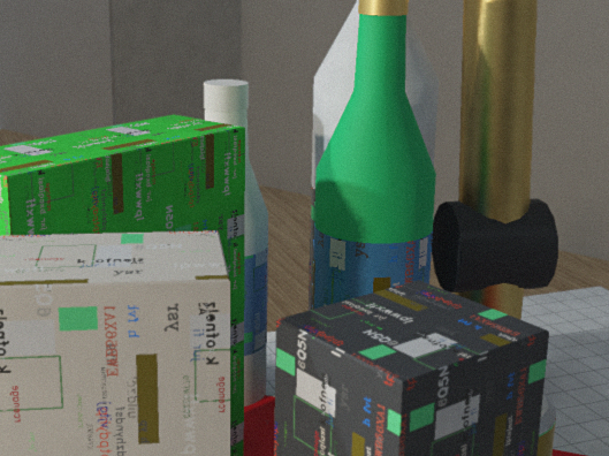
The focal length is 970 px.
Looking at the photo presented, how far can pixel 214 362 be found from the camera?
0.37 meters

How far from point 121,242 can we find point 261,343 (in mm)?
321

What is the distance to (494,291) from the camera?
70.9 cm

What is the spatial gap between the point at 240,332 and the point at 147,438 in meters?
0.22

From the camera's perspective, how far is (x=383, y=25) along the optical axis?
57.9 centimetres

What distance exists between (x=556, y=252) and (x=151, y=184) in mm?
325

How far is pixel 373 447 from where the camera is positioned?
0.34 m

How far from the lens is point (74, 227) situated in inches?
18.64

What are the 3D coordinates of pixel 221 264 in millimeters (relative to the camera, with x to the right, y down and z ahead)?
(-32, 14, 375)

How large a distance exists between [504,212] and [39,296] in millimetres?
421

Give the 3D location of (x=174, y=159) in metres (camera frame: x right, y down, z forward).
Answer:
(-0.070, -0.037, 0.520)

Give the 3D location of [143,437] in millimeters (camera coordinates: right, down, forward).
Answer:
(-62, 80, 372)

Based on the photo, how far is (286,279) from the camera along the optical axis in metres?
2.88

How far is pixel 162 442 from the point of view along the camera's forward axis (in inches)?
14.71

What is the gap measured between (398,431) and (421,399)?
13 mm

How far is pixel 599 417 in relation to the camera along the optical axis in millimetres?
707

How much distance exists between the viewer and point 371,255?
0.59 m
